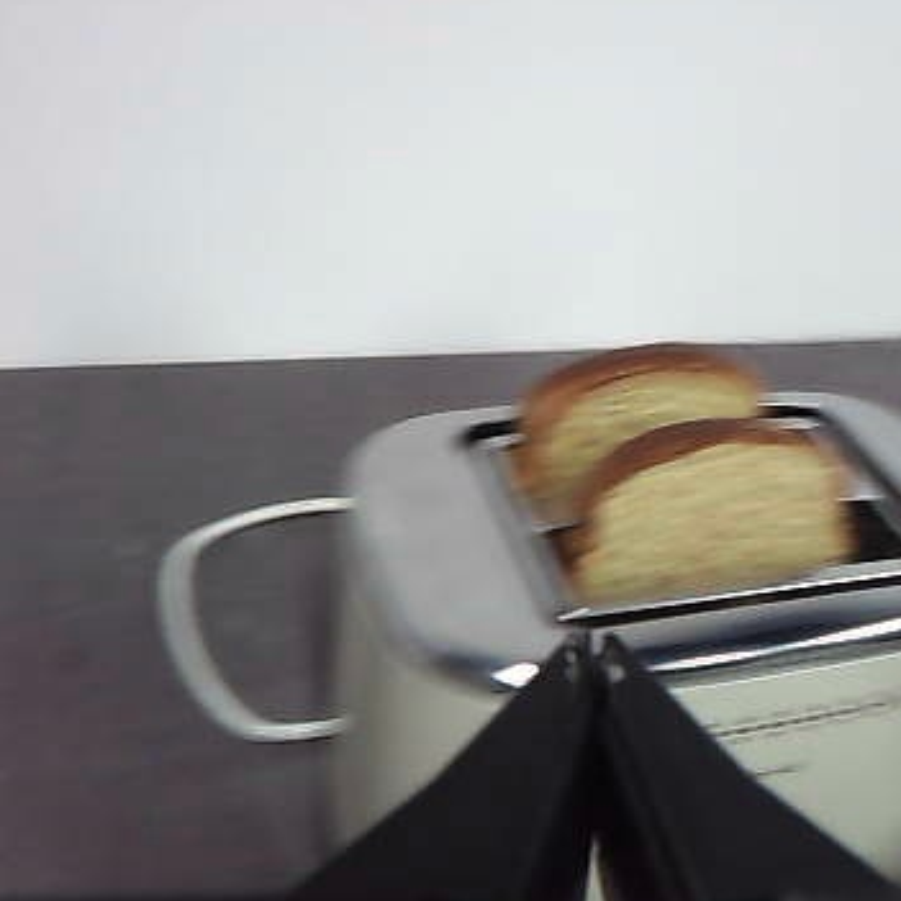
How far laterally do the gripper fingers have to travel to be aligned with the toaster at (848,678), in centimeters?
8.6 centimeters to the right.

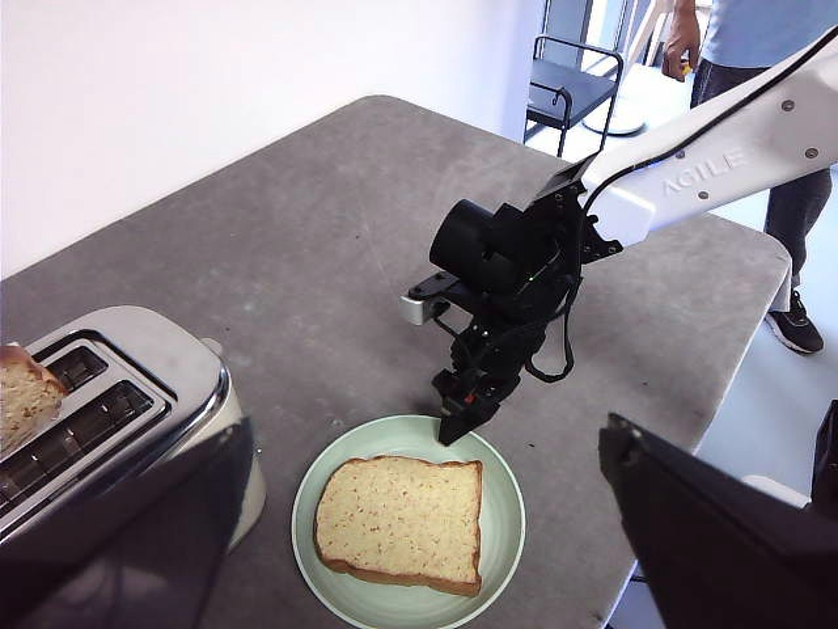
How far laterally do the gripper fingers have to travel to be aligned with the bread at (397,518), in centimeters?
2.7 centimeters to the left.

